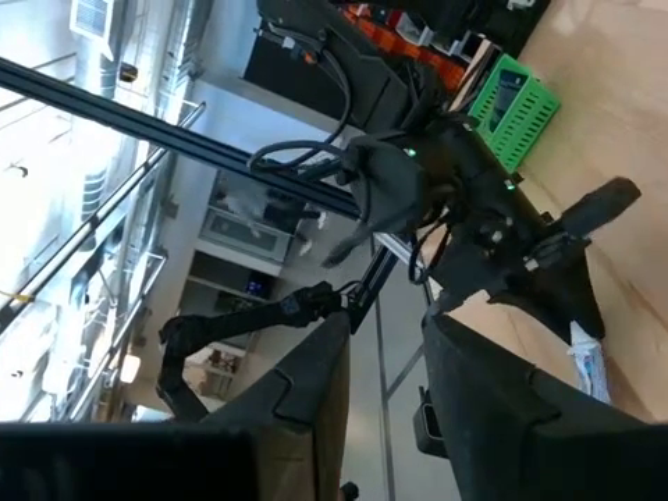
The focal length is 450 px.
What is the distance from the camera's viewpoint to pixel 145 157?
4.58 meters

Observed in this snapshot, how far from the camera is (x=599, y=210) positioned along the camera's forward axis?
283 millimetres

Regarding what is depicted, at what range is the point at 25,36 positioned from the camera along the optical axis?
3156mm

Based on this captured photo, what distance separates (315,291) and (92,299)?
4.47 meters

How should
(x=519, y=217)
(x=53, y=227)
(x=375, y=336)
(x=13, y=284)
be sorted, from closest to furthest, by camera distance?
(x=519, y=217) → (x=375, y=336) → (x=13, y=284) → (x=53, y=227)

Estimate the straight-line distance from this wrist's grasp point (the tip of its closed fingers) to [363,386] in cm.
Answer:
291.3

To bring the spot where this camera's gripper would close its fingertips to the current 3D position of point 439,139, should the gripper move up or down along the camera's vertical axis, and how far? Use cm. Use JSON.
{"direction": "up", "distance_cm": 10.2}

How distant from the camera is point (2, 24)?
2919 mm

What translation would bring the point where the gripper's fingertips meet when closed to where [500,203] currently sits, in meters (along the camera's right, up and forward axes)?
(0.113, 0.054, 0.228)

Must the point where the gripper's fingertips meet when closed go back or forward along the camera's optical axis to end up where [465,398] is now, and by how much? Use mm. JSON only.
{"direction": "back", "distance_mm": 30}

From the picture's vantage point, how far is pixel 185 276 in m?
4.96

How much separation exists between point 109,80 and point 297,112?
1787 millimetres

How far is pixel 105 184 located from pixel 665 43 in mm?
4620

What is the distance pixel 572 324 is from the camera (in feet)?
1.14

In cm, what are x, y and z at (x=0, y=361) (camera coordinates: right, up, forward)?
(-272.6, -90.4, 369.0)

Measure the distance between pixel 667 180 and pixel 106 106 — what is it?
75.9cm

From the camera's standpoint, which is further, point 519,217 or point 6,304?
point 6,304

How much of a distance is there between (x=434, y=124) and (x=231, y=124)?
4843 mm

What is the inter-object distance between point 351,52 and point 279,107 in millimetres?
4628

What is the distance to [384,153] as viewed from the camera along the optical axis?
318mm

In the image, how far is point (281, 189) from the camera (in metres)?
0.79

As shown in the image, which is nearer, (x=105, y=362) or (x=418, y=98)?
(x=418, y=98)

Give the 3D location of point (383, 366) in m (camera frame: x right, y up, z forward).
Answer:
(0.298, -0.699, 2.699)

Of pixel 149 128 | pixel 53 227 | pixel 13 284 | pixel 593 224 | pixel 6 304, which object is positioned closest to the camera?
pixel 593 224

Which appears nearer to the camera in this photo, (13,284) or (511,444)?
(511,444)

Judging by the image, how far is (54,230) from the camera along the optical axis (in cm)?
410.7

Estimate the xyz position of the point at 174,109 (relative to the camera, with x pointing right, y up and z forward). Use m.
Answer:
(-1.646, 1.460, 4.675)
